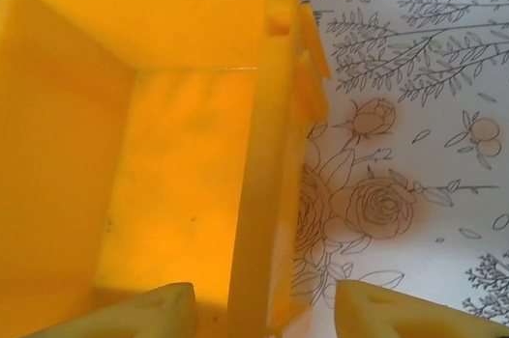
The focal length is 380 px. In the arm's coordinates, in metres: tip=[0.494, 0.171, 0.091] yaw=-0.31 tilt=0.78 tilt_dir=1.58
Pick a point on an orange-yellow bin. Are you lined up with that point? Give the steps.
Orange-yellow bin: at (143, 99)
Spot straight below the gripper: (268, 298)
Gap right in the picture: about -0.086 m
Gap up in the picture: about 0.096 m
Picture right, in the arm's axes = (cos(yaw), sin(yaw)) = (cos(-0.31), sin(-0.31)) = (0.952, -0.305)
Picture up, in the arm's axes = (-sin(yaw), cos(yaw)) = (0.305, 0.952)
Move = gap right * picture right + gap up * picture up = -0.086 * (0.952, -0.305) + 0.096 * (0.305, 0.952) = (-0.053, 0.118) m
Goal = tip + move = (0.494, 0.171) + (-0.053, 0.118) = (0.441, 0.289) m
Distance to move = sqrt((-0.053)^2 + 0.118^2) = 0.129 m
Lined up (within 0.02 m)? 0.129 >= 0.02, so no
